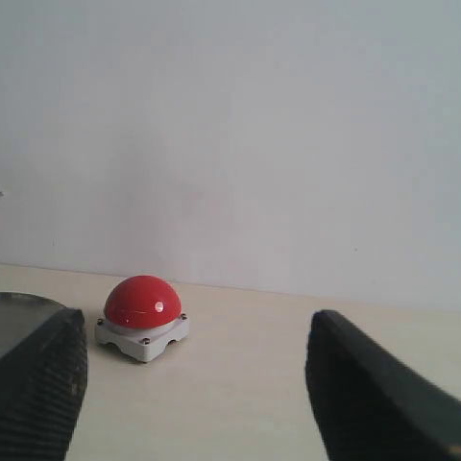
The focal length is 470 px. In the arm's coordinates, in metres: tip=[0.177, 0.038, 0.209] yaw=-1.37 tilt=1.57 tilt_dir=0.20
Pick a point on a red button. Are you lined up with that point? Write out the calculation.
Red button: at (142, 302)
Spot straight below the gripper: below the picture
Error right in the picture ≈ -0.055 m
Error up in the picture ≈ 0.357 m
Picture right, in the arm's axes = (cos(yaw), sin(yaw)) = (cos(-1.37), sin(-1.37)) = (0.199, -0.980)
Picture up, in the arm's axes = (-sin(yaw), cos(yaw)) = (0.980, 0.199)
Move = error right × picture right + error up × picture up = -0.055 × (0.199, -0.980) + 0.357 × (0.980, 0.199) = (0.339, 0.125) m
Target = tip + move = (0.177, 0.038) + (0.339, 0.125) = (0.516, 0.163) m
Distance to move = √(0.339² + 0.125²) = 0.361 m
Lined up (within 0.02 m)? 0.361 ≥ 0.02, so no
